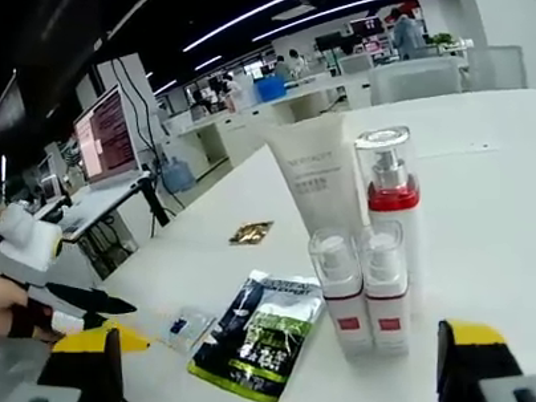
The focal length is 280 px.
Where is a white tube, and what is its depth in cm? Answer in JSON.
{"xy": [312, 151], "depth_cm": 19.3}
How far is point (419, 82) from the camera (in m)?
0.999
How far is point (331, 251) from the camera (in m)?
0.167
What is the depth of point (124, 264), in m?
0.540
